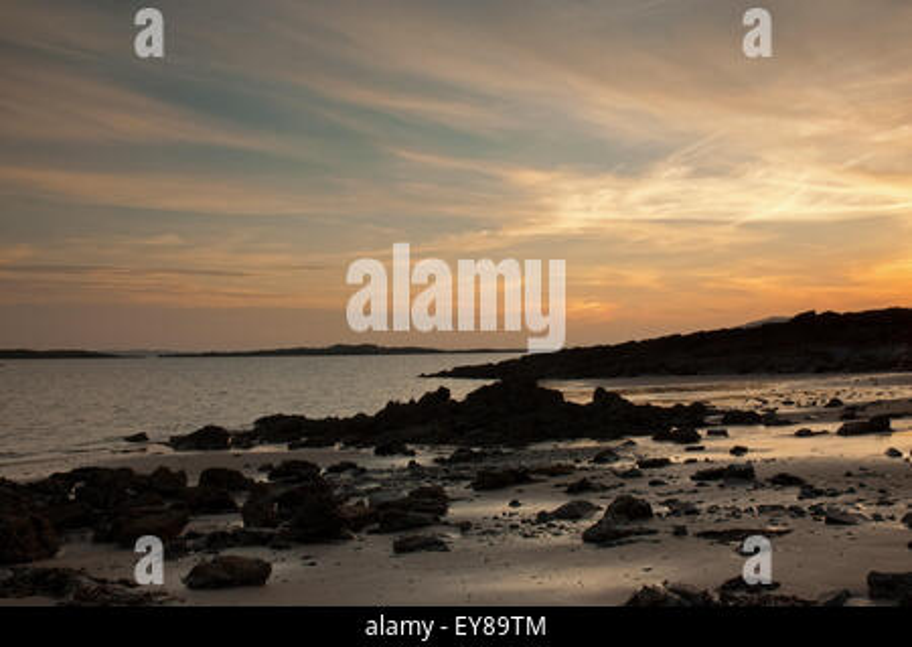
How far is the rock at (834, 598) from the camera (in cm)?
891.4
